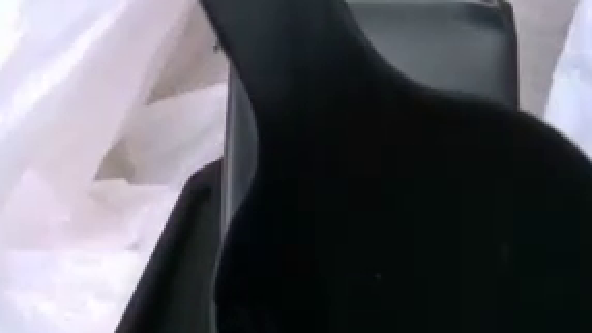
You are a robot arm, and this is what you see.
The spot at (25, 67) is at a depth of 163 millimetres.
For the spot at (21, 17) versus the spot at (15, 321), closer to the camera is the spot at (15, 321).
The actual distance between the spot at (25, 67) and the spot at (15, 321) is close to 64 millimetres.
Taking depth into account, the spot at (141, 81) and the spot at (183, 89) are 31 millimetres apart.
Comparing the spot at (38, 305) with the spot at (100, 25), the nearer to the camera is the spot at (38, 305).
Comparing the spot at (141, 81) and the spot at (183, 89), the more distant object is the spot at (183, 89).
